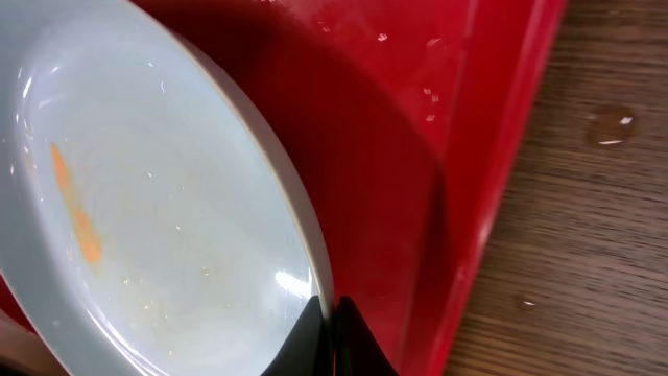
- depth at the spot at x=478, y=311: 12.3 cm
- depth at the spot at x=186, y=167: 11.5 cm
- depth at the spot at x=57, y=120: 13.7 cm
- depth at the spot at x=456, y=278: 11.6 cm
